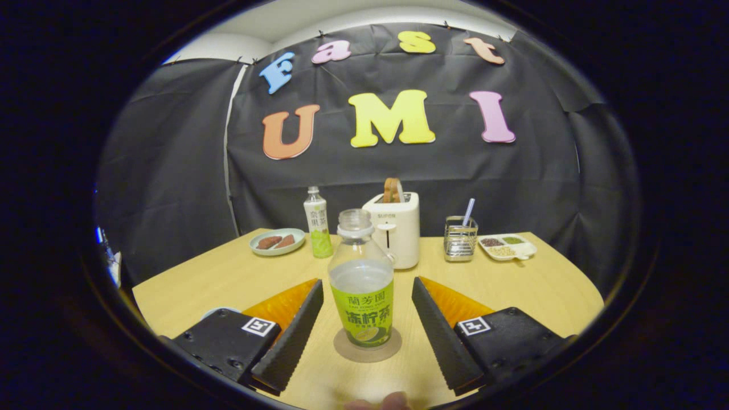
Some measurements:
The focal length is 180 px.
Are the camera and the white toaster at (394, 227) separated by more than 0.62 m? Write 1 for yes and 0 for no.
0
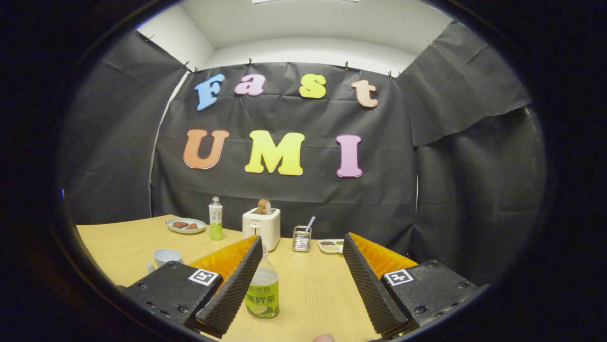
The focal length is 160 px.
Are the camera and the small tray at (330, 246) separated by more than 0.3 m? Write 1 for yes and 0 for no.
1
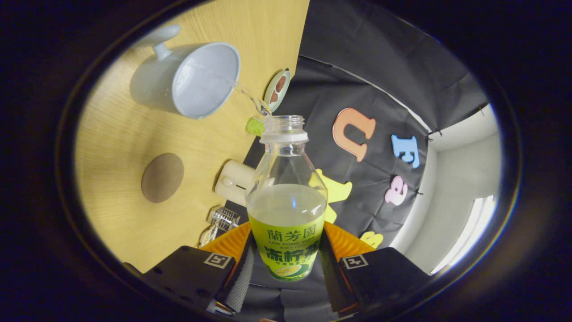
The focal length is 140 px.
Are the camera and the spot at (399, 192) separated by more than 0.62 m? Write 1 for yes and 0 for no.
1
